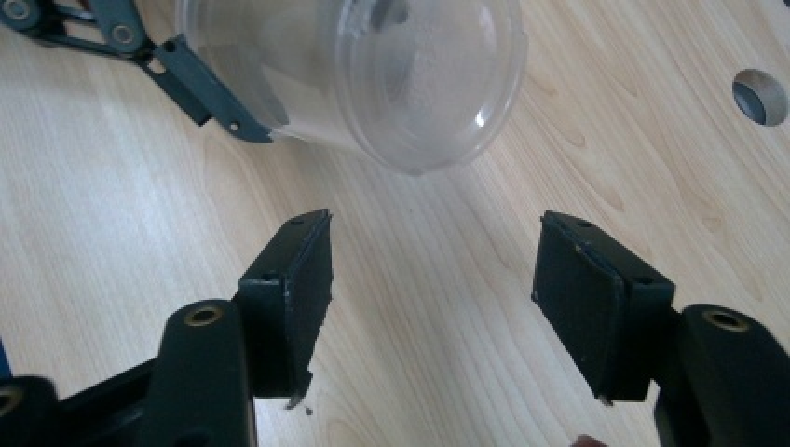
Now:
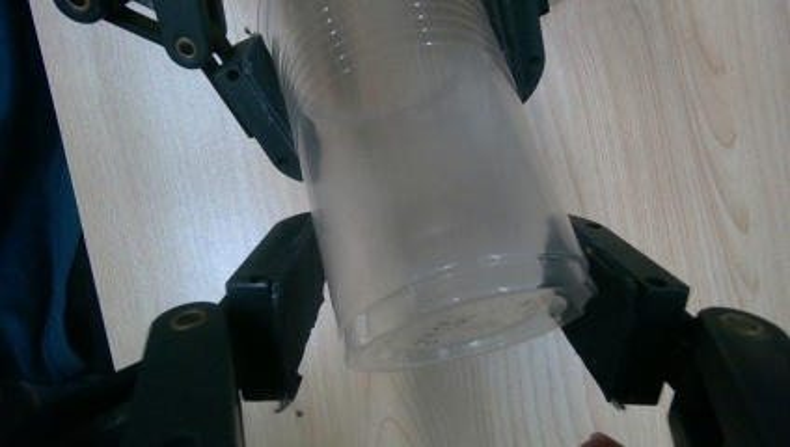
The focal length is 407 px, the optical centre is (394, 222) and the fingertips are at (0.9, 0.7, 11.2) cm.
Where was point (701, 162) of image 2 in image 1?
[566, 164]
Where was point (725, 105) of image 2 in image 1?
[568, 116]
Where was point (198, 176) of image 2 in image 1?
[124, 281]
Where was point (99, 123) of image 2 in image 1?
[20, 257]
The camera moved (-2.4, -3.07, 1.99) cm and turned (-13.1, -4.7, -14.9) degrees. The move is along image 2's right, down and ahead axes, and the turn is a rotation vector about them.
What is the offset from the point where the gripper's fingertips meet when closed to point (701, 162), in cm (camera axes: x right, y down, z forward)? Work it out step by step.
Same point in image 1: (566, 164)
Lens distortion: small
With the camera's turn undone = (566, 164) rotated by (13.1, 4.7, 14.9) degrees = (639, 117)
Disparity in x = 639 - 701 = -62 px
Pixels from centre = 639 - 394 = 245 px
Depth = (focal length · move right - pixels from centre · move ahead) / disparity = (407 · (-2.4) - 245 · 1.99) / (-62) = (-976.8 - 487.55) / (-62) = -1464.35 / (-62) = 23.6 cm
Right of the camera ≈ 18.1 cm
Down from the camera ≈ -3.5 cm
From the fingertips = (right, down, depth) - fingertips = (18.1, -3.5, 23.6) - (0.9, 0.7, 11.2) = (17.2, -4.2, 12.4) cm
Between the fingers? no
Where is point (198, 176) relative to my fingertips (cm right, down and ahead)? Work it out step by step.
Same point in image 1: (124, 281)
Lens distortion: small
With the camera's turn undone = (124, 281) rotated by (13.1, 4.7, 14.9) degrees = (173, 123)
Disparity in y = 123 - 176 = -53 px
Pixels from centre = 123 - 222 = -99 px
Depth = (focal length · move down - pixels from centre · move ahead) / disparity = (407 · (-3.07) - (-99) · 1.99) / (-53) = (-1249.49 - (-197.01)) / (-53) = -1052.48 / (-53) = 19.9 cm
Right of the camera = (x - centre x) · depth / focal length = (198 - 394) · 19.9 / 407 = -9.6 cm
Down from the camera = (y - centre y) · depth / focal length = (176 - 222) · 19.9 / 407 = -2.2 cm
From the fingertips = (right, down, depth) - fingertips = (-9.6, -2.2, 19.9) - (0.9, 0.7, 11.2) = (-10.5, -2.9, 8.7) cm
Between the fingers? no
